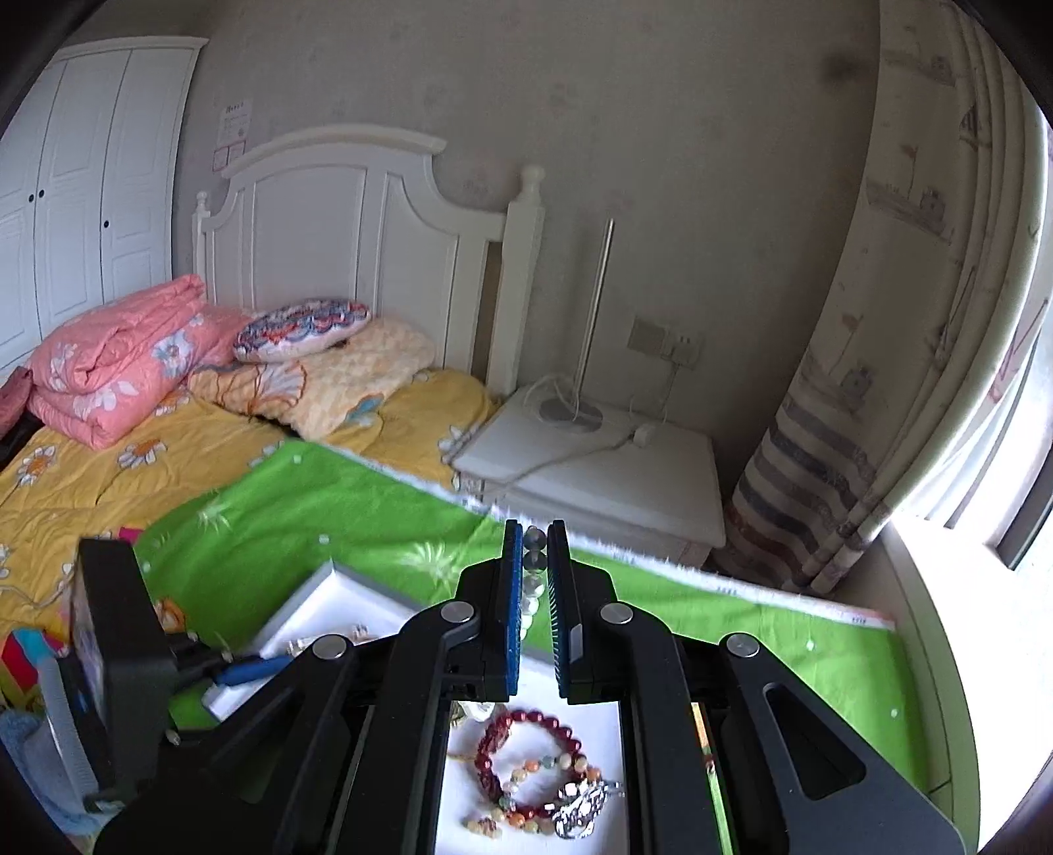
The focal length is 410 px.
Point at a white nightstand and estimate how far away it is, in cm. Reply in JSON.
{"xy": [652, 500], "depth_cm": 72.1}
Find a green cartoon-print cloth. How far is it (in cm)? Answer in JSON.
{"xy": [228, 556], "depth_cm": 29.3}
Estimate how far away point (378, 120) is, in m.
0.83
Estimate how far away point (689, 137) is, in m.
0.68
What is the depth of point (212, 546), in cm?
29.3
